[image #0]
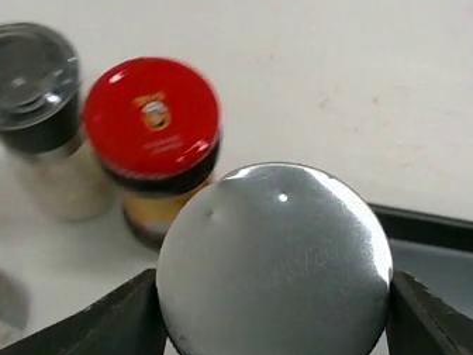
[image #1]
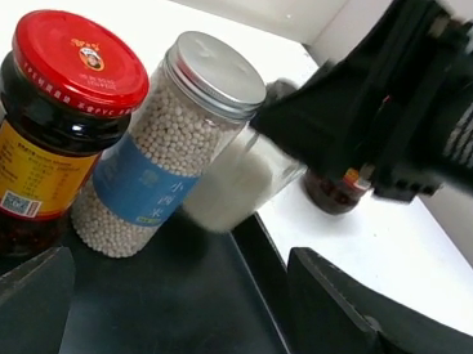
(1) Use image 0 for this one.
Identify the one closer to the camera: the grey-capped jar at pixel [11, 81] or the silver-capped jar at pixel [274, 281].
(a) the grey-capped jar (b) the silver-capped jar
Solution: b
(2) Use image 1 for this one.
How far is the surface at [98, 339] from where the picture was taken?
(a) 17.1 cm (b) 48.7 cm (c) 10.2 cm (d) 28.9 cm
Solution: d
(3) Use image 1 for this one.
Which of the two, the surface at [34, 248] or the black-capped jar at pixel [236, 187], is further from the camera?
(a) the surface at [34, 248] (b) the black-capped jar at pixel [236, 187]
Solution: b
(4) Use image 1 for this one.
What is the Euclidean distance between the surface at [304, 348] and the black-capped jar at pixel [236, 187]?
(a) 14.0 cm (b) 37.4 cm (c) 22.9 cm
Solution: c
